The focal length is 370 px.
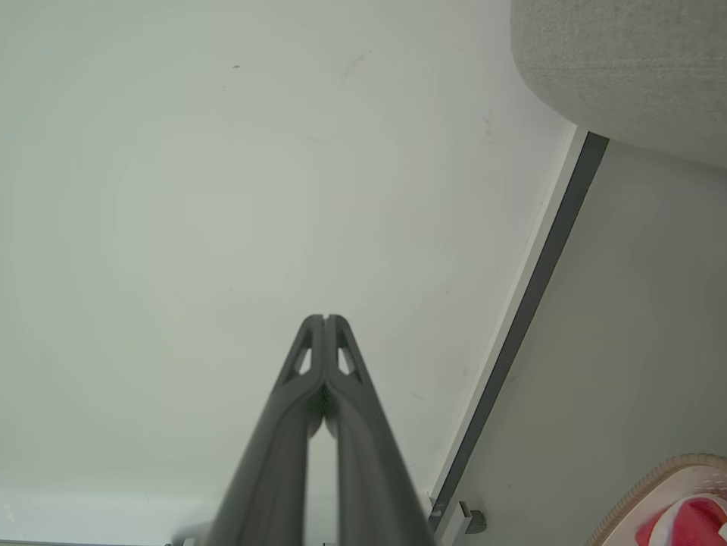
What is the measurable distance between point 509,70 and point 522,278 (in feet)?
1.16

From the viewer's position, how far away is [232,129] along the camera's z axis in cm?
54.9

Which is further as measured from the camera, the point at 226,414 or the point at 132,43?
the point at 226,414

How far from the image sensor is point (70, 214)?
56.3 centimetres

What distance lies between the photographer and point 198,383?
29.64 inches

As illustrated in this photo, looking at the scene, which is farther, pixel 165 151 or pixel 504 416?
pixel 504 416

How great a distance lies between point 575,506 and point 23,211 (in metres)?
1.04

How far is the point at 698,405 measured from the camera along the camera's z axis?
46.2 centimetres

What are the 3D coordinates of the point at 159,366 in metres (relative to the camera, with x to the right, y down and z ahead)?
(-0.423, 0.192, 0.719)

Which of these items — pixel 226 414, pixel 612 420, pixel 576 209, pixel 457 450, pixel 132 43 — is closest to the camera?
pixel 132 43

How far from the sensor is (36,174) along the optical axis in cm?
52.8

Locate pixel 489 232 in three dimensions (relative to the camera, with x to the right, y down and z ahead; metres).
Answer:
(0.221, -0.071, 0.686)

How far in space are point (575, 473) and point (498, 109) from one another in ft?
2.01

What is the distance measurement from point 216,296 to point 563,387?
65.5 centimetres

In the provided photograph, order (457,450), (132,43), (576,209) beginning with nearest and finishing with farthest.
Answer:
(132,43) → (576,209) → (457,450)

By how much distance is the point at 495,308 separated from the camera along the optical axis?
763mm

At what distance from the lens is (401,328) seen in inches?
29.74

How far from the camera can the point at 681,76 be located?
199 millimetres

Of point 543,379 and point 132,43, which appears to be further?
point 543,379

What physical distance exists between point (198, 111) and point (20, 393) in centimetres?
71.8

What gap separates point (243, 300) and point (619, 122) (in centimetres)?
59.0

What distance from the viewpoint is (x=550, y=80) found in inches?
12.09

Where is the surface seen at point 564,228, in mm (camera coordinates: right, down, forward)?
(355, -78, 696)
